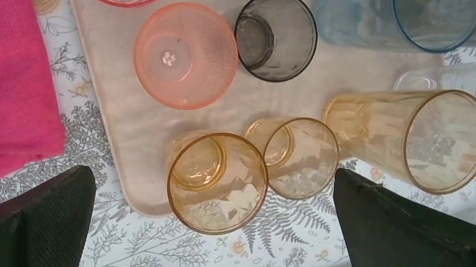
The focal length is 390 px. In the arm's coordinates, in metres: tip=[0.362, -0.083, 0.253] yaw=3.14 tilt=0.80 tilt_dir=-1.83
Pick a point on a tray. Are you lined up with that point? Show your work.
Tray: pixel (143, 140)
Where the gripper would land if lowered vertically: (152, 120)
Error right in the picture ≈ -0.010 m
Error up in the picture ≈ -0.019 m
Picture right, in the arm's axes = (cos(yaw), sin(yaw)) = (cos(3.14), sin(3.14)) = (-1.000, 0.002)
Picture up, in the arm's axes = (-sin(yaw), cos(yaw)) = (-0.002, -1.000)
Move = error right · picture right + error up · picture up = -0.010 · (-1.000, 0.002) + (-0.019) · (-0.002, -1.000) = (0.010, 0.019) m
New position = tip + move = (0.362, -0.083) + (0.010, 0.019) = (0.372, -0.064) m
Distance to move = √(0.010² + 0.019²) = 0.021 m
Lined up (within 0.02 m)? 0.021 ≥ 0.02, so no
